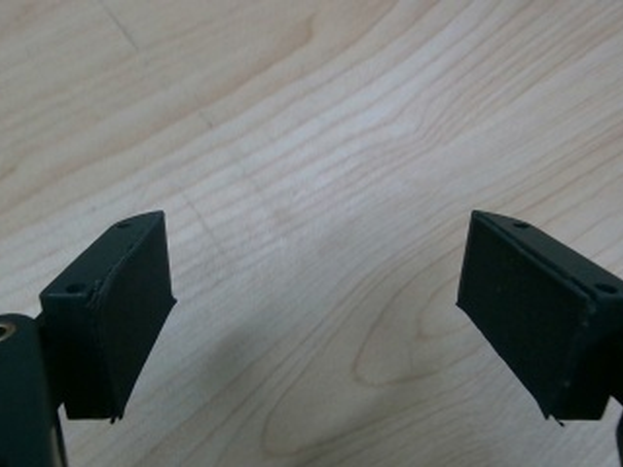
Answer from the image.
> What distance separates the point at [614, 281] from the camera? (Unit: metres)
0.073 m.
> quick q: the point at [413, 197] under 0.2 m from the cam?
Yes.
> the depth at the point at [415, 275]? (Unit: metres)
0.128 m.
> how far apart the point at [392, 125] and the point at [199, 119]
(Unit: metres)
0.072 m.
